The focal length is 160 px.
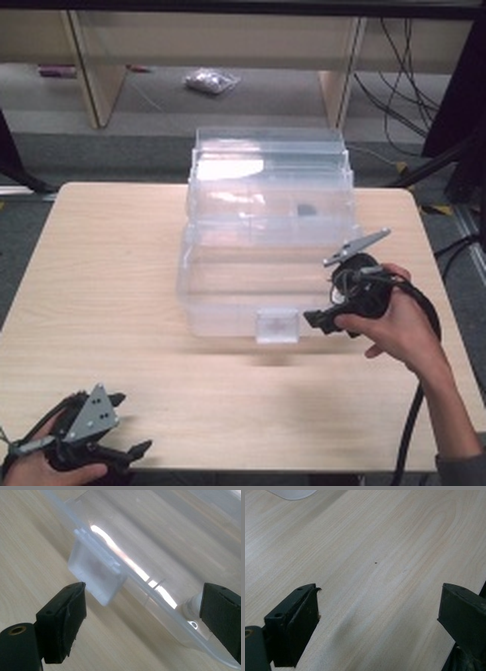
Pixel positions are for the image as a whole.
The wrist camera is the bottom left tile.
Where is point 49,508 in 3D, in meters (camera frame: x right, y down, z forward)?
(-0.121, -0.124, 0.287)

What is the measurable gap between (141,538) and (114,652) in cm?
17.5

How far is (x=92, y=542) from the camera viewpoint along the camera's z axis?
15.3 centimetres

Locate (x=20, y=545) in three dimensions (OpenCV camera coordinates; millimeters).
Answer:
(-161, -56, 268)

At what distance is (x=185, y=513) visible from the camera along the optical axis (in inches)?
10.83

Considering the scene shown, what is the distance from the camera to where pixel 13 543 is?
0.270m

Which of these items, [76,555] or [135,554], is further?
[135,554]

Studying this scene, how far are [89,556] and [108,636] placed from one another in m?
0.113

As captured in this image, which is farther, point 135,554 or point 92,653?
point 135,554

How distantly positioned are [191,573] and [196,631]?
0.085m

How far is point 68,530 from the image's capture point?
27.3 cm

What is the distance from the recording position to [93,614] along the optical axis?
0.233 m

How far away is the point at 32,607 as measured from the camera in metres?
0.239

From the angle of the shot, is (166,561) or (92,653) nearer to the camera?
(92,653)

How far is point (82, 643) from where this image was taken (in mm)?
223

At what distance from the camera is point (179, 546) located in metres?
0.258

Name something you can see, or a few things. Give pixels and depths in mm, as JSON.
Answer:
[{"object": "latch", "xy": [97, 574], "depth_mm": 183}]

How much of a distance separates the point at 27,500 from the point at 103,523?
0.472 feet
